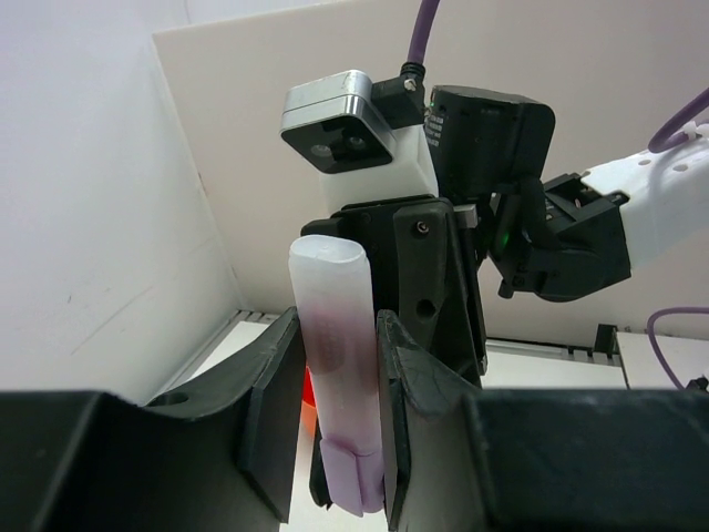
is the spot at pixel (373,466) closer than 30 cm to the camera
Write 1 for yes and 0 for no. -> 1
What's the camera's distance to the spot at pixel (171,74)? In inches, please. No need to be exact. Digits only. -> 29
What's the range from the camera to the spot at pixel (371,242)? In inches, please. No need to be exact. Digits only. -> 7
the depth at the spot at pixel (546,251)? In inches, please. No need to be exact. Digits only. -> 10
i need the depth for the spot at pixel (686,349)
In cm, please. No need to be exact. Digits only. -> 67
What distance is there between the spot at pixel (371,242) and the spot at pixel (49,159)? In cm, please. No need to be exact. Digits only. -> 57
